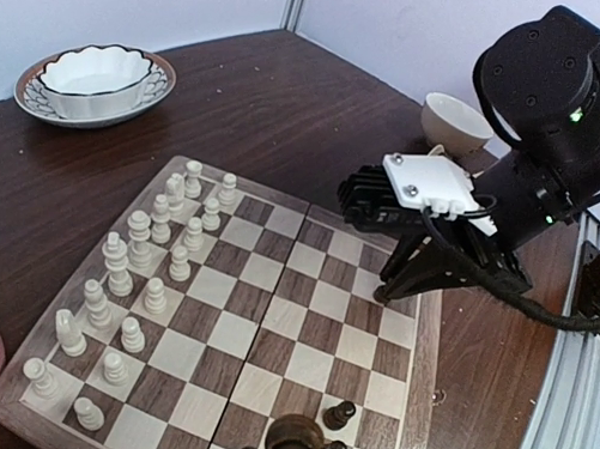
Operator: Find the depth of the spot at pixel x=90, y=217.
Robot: approx. 0.335 metres
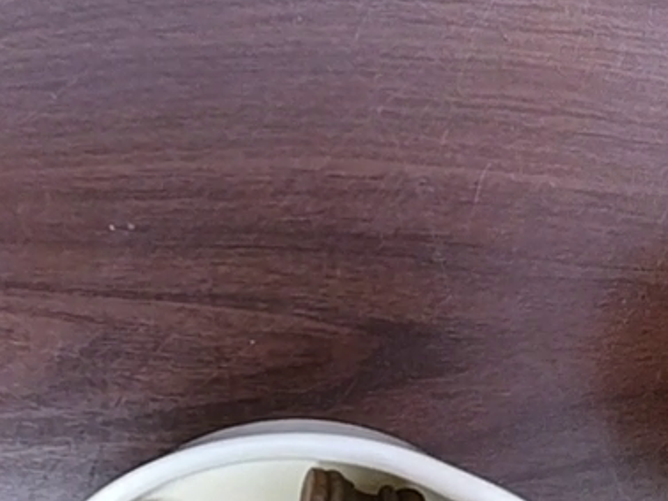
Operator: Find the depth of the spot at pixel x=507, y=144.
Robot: approx. 0.162 metres
